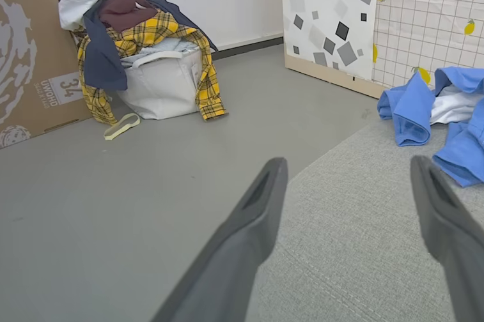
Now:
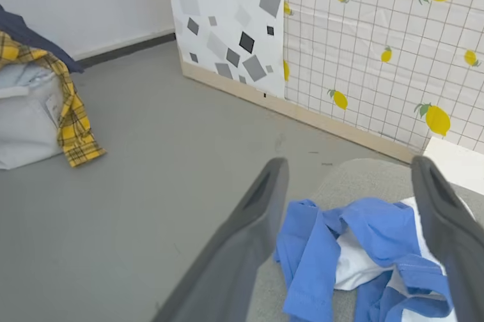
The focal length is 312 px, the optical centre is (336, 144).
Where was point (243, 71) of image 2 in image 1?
[337, 57]
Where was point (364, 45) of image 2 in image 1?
[448, 20]
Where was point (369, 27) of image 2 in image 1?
[454, 3]
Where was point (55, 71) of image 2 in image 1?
[199, 46]
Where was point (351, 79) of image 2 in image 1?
[434, 55]
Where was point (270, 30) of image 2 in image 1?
[363, 17]
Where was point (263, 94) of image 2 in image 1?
[353, 78]
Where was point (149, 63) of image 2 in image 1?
[258, 60]
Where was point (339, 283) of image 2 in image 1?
[433, 117]
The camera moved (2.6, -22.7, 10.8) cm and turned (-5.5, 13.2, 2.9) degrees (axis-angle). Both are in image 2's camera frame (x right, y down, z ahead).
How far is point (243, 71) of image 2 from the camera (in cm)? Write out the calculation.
Same point in image 1: (337, 57)
Lens distortion: small
Corrected for the turn = (337, 57) rotated by (5.5, -13.2, -2.9) degrees = (257, 23)
Parallax in y = 23 - 71 = -48 px
Pixels from centre = 23 - 144 = -121 px
Depth = (focal length * move down - pixels from centre * move ahead) / parallax = (312 * (-22.7) - (-121) * 10.8) / (-48) = (-7082.4 - (-1306.8)) / (-48) = -5775.6 / (-48) = 120.3 cm
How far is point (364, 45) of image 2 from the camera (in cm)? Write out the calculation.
Same point in image 1: (448, 20)
Lens distortion: small
Corrected for the turn = (448, 20) rotated by (5.5, -13.2, -2.9) degrees = (368, -12)
Parallax in y = -12 - 45 = -57 px
Pixels from centre = -12 - 144 = -156 px
Depth = (focal length * move down - pixels from centre * move ahead) / parallax = (312 * (-22.7) - (-156) * 10.8) / (-57) = (-7082.4 - (-1684.8)) / (-57) = -5397.6 / (-57) = 94.7 cm
